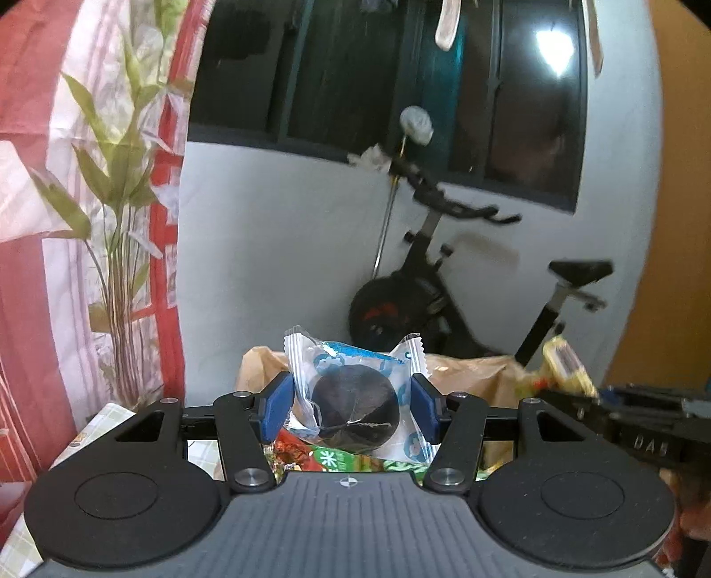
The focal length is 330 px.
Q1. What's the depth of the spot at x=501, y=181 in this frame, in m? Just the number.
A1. 1.36

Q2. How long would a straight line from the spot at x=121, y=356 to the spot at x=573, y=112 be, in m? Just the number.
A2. 1.75

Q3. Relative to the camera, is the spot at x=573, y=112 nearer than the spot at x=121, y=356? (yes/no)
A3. No

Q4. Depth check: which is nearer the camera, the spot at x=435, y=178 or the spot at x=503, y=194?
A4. spot at x=503, y=194

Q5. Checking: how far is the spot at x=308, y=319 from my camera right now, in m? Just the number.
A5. 1.46

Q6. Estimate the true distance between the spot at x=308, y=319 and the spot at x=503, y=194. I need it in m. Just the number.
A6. 1.02

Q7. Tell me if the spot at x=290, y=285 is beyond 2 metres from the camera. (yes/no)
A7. No

